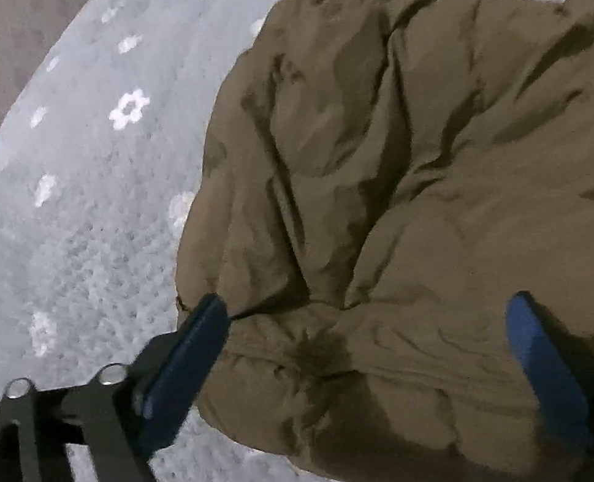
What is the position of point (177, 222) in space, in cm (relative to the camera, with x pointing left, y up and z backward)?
(8.6, 1.1, -26.3)

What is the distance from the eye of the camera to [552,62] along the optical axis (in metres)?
0.129

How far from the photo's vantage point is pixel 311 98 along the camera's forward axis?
0.150 metres

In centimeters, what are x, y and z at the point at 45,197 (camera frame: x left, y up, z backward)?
(25.3, 3.4, -31.5)

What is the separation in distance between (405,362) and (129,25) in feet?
1.660

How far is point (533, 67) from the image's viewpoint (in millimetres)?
129

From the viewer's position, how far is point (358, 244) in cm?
15.2

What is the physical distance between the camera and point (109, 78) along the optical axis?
1.198 ft

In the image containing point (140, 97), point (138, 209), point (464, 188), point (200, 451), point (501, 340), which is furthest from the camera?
point (140, 97)

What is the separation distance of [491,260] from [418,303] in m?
0.033

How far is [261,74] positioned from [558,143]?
13.8 cm

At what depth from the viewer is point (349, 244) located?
0.492 ft

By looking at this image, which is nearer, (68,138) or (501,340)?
(501,340)

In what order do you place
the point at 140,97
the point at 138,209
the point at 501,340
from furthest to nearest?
the point at 140,97 > the point at 138,209 > the point at 501,340

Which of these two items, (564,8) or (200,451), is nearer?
(564,8)

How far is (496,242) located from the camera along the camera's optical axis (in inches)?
5.15

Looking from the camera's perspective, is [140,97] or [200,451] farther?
[140,97]

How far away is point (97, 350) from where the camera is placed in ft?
0.782

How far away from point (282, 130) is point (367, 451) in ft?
0.436

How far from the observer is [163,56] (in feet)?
1.162

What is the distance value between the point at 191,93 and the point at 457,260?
0.277 meters

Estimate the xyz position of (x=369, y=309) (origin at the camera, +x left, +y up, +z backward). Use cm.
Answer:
(-2.9, -2.8, -15.0)

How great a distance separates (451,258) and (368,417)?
2.73 inches
